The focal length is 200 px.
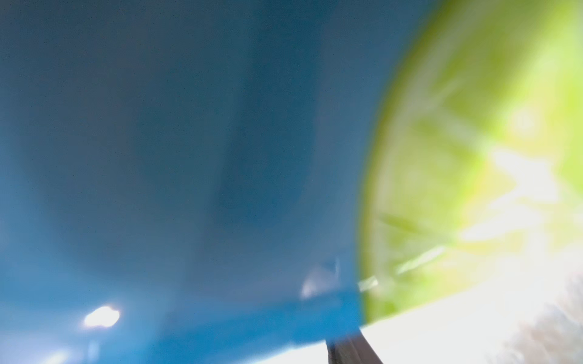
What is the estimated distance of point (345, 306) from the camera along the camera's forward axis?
128 mm

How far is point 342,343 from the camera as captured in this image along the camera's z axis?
0.076 m

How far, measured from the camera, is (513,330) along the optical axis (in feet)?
0.393

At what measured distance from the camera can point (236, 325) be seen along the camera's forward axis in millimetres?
74

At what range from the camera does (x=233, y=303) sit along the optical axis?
12.5 cm

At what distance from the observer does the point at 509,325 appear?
0.120 meters

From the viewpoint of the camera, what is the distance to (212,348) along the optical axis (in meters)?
0.061
